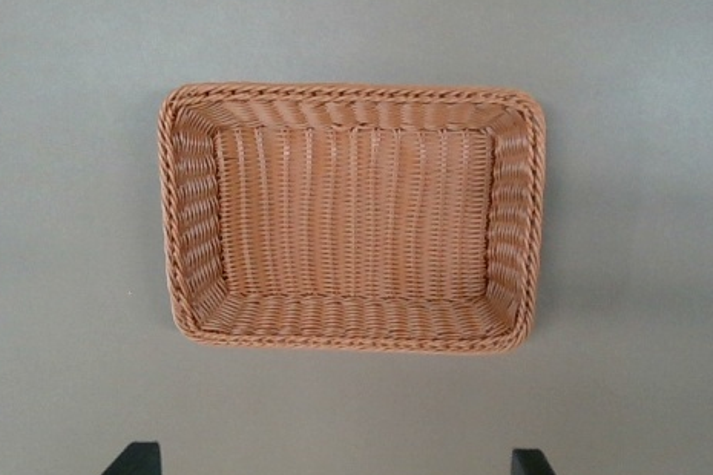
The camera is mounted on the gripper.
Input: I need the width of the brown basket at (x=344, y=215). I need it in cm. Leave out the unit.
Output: 24.2
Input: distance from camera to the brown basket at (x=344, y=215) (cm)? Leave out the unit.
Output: 60.1
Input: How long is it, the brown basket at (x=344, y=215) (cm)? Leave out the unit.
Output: 34.4
